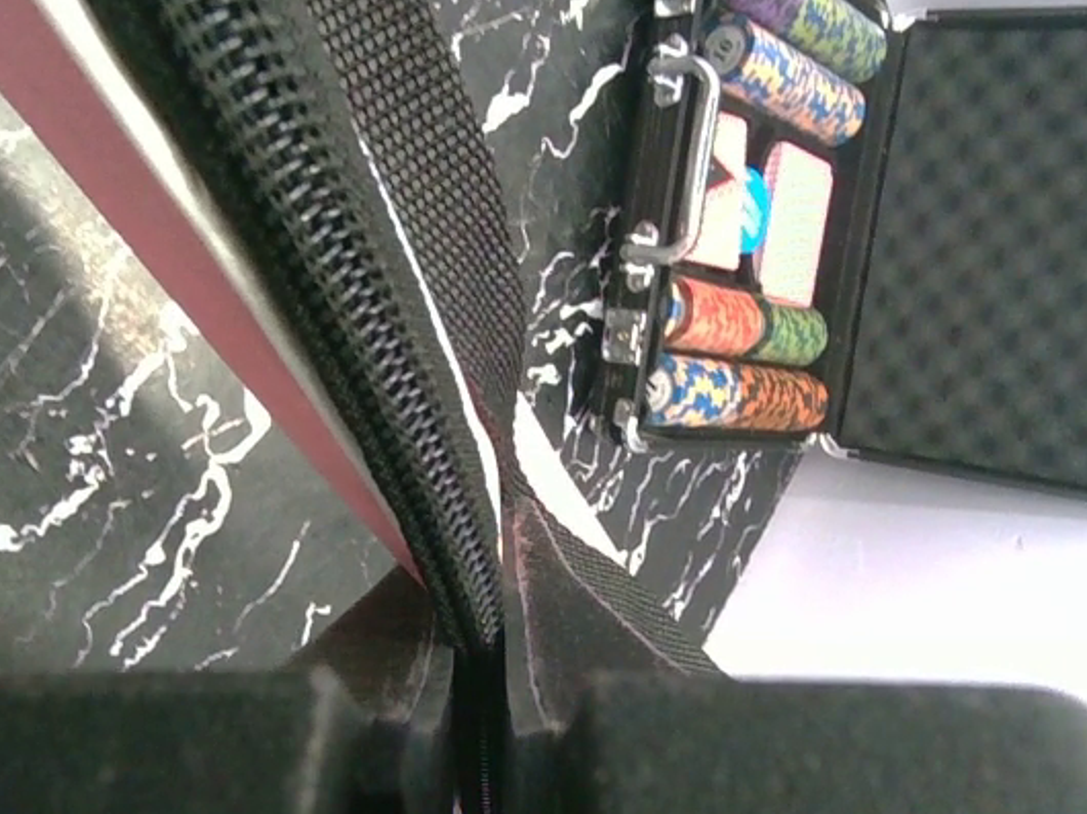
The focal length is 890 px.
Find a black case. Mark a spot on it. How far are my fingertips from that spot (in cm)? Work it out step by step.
Where the fingertips would meet: pixel (483, 522), depth ≈ 14.9 cm
Black case: pixel (1032, 240), depth ≈ 55.6 cm
Forward = object depth - fingertip depth = 55.6 - 14.9 = 40.7 cm
Right of the fingertips ≈ 34.3 cm
Down from the fingertips ≈ -12.2 cm
Total distance = √(forward² + right² + down²) = √(40.7² + 34.3² + (-12.2)²) = 54.6 cm
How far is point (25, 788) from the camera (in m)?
0.031
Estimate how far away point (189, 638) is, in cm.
35.8
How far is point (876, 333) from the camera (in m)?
0.603
